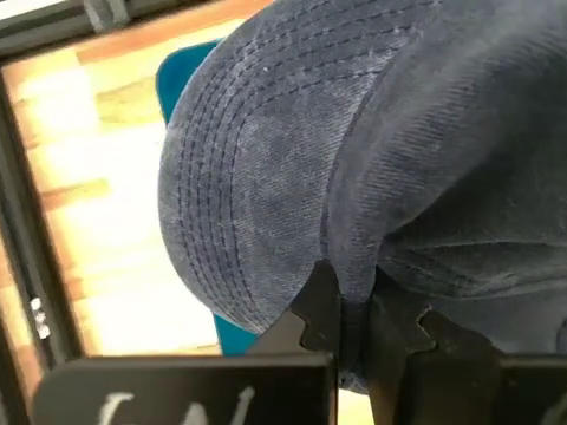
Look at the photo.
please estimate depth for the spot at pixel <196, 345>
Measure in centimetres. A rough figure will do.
28 centimetres

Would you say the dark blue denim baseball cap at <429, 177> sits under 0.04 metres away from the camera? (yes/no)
no

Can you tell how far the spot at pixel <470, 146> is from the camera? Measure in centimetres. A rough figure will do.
8 centimetres

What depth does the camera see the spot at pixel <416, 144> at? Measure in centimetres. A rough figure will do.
8 centimetres

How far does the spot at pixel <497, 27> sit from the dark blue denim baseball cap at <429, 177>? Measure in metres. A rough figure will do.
0.03 metres

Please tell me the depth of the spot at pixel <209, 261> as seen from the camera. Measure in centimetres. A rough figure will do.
13 centimetres

